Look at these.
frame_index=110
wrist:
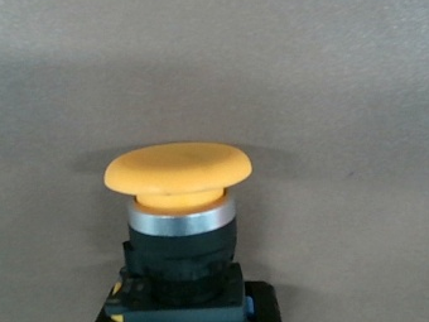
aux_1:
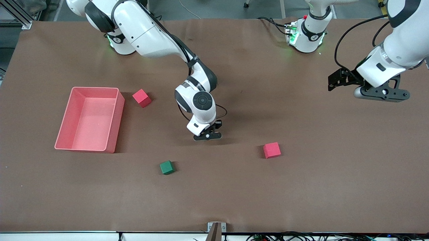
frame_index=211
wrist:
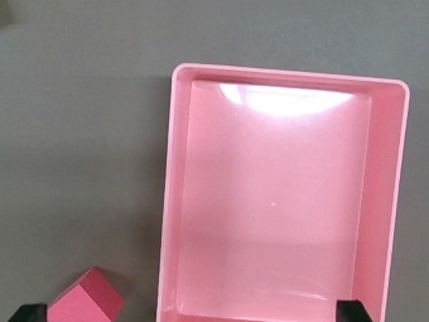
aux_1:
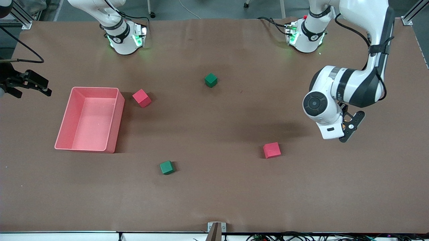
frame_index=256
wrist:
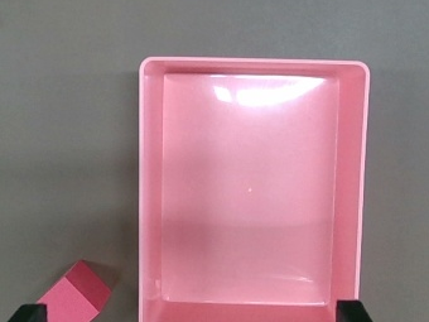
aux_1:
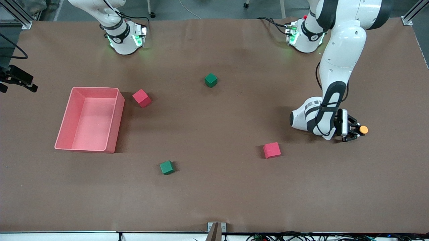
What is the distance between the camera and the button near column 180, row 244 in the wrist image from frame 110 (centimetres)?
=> Maybe 12.8 centimeters.
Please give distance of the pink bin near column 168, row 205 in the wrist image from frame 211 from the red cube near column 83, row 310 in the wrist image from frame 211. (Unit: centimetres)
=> 17.0 centimeters
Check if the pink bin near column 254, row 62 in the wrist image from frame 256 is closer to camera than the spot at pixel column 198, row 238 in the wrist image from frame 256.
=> yes
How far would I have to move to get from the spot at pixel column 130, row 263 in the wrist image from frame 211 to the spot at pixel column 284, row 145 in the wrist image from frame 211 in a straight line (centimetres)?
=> roughly 24.3 centimeters
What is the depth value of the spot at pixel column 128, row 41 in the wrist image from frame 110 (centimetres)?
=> Approximately 14.2 centimeters.
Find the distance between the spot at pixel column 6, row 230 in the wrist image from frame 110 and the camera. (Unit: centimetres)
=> The camera is 15.5 centimeters from the spot at pixel column 6, row 230 in the wrist image from frame 110.
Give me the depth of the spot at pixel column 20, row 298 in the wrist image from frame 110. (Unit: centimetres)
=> 15.9 centimeters.
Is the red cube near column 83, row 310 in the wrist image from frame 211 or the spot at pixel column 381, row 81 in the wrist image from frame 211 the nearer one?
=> The spot at pixel column 381, row 81 in the wrist image from frame 211 is nearer.
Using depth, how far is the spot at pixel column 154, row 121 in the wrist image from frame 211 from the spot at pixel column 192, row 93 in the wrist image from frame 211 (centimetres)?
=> It comes to 5.8 centimeters.
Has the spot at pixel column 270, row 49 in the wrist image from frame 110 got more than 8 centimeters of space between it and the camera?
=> yes
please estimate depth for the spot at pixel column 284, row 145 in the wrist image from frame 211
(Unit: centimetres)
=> The spot at pixel column 284, row 145 in the wrist image from frame 211 sits about 59.4 centimeters away.
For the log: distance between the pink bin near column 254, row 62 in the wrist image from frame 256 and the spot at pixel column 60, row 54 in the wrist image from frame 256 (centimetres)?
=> About 25.9 centimeters, straight-line.
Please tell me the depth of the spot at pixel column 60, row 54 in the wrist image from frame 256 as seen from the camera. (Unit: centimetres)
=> It's about 60.7 centimeters away.
